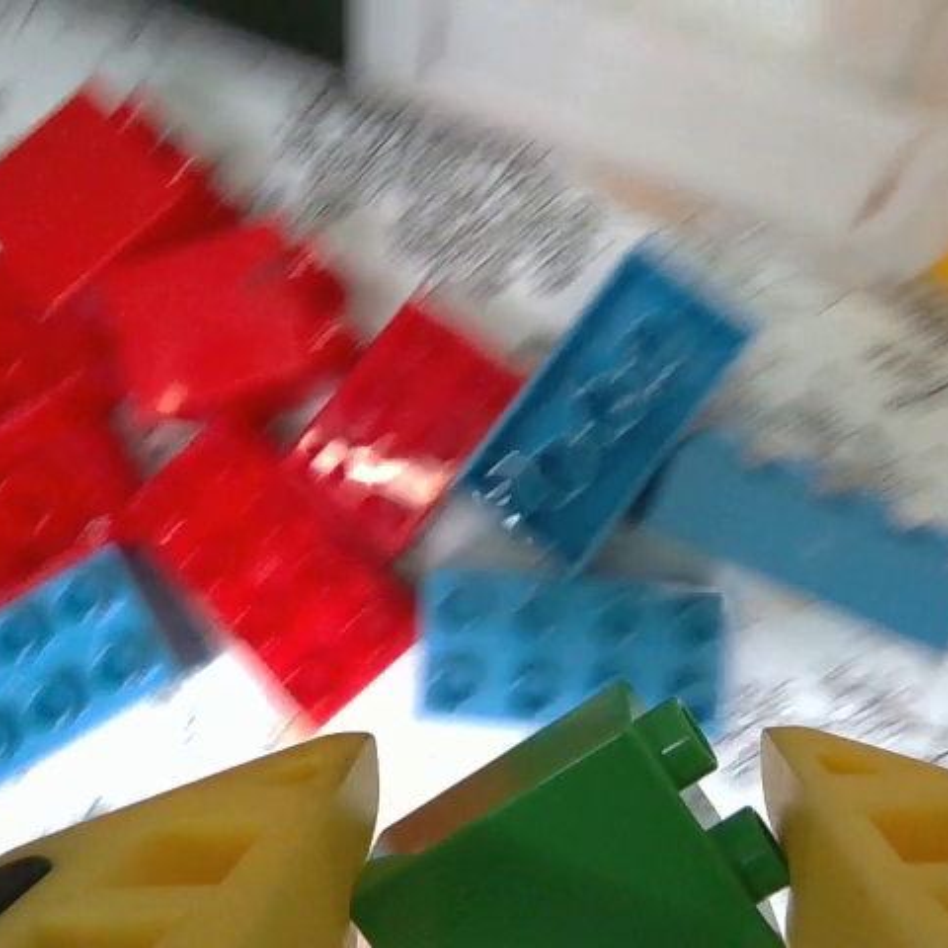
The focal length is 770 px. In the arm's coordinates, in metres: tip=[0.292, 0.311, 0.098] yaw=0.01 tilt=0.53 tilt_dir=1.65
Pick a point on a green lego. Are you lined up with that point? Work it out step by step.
Green lego: pixel (581, 871)
Spot straight below the gripper: (566, 767)
Offset right in the picture ≈ 0.002 m
Offset up in the picture ≈ -0.006 m
Picture right, in the arm's axes = (cos(yaw), sin(yaw)) = (cos(0.01), sin(0.01)) = (1.000, 0.010)
Picture up, in the arm's axes = (-sin(yaw), cos(yaw)) = (-0.010, 1.000)
Move = offset right * picture right + offset up * picture up = 0.002 * (1.000, 0.010) + (-0.006) * (-0.010, 1.000) = (0.002, -0.006) m
New position = tip + move = (0.292, 0.311) + (0.002, -0.006) = (0.294, 0.305) m
Distance to move = sqrt(0.002^2 + (-0.006)^2) = 0.006 m
Lined up (within 0.02 m)? 0.006 < 0.02, so yes
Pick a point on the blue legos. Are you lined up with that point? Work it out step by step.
Blue legos: pixel (601, 405)
Spot straight below the gripper: (566, 767)
Offset right in the picture ≈ 0.007 m
Offset up in the picture ≈ 0.055 m
Picture right, in the arm's axes = (cos(yaw), sin(yaw)) = (cos(0.01), sin(0.01)) = (1.000, 0.010)
Picture up, in the arm's axes = (-sin(yaw), cos(yaw)) = (-0.010, 1.000)
Move = offset right * picture right + offset up * picture up = 0.007 * (1.000, 0.010) + 0.055 * (-0.010, 1.000) = (0.006, 0.055) m
New position = tip + move = (0.292, 0.311) + (0.006, 0.055) = (0.298, 0.366) m
Distance to move = sqrt(0.006^2 + 0.055^2) = 0.055 m
Lined up (within 0.02 m)? 0.055 >= 0.02, so no
